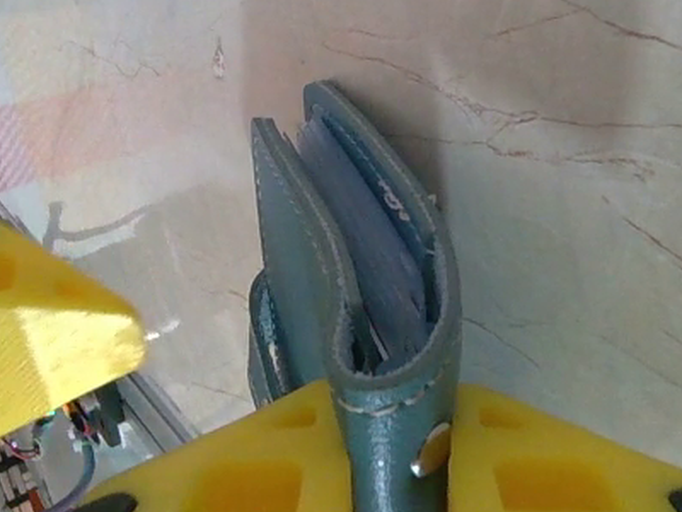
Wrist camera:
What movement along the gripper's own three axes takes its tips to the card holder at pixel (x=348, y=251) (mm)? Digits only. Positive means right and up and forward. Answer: [-7, 24, 7]
